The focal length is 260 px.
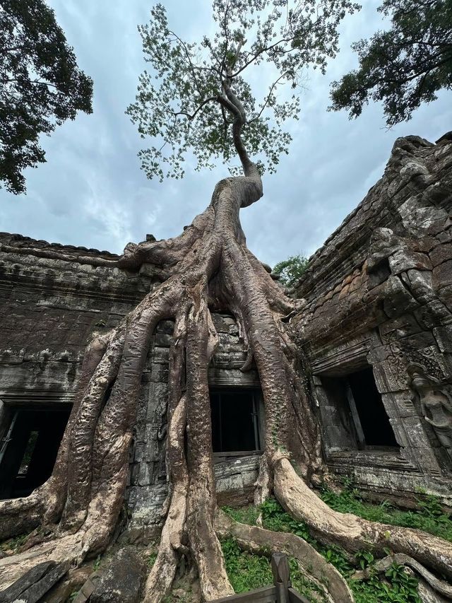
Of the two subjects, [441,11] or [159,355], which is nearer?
[159,355]

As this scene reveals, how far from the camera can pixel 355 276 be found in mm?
3373

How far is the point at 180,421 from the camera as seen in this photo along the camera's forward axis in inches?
116

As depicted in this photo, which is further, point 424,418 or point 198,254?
point 198,254

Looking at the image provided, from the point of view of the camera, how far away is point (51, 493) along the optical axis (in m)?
2.62

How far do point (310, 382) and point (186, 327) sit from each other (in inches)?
78.0

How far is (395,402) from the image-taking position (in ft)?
8.87

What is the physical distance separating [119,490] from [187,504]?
2.25 ft

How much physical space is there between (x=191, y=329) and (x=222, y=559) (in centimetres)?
226

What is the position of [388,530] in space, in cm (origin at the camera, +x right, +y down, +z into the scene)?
(114, 161, 183)

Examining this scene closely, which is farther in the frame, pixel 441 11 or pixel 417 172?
pixel 441 11

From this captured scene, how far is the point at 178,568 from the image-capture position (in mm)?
2117

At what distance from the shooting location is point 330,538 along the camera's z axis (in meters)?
2.04

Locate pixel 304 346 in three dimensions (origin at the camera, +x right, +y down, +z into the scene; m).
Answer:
(1.19, 0.68, 3.97)

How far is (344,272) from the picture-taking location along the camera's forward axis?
4035 mm

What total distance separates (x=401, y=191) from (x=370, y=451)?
3.30m

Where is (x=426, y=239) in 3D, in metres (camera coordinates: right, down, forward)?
(2.18, -0.68, 2.83)

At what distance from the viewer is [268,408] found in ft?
10.4

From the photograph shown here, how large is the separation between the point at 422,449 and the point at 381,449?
120cm

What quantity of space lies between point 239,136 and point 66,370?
27.8ft

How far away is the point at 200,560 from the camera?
2020mm

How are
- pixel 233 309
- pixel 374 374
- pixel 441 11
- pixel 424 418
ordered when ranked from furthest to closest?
pixel 441 11, pixel 233 309, pixel 374 374, pixel 424 418

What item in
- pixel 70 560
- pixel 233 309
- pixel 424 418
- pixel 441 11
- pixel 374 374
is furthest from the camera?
pixel 441 11
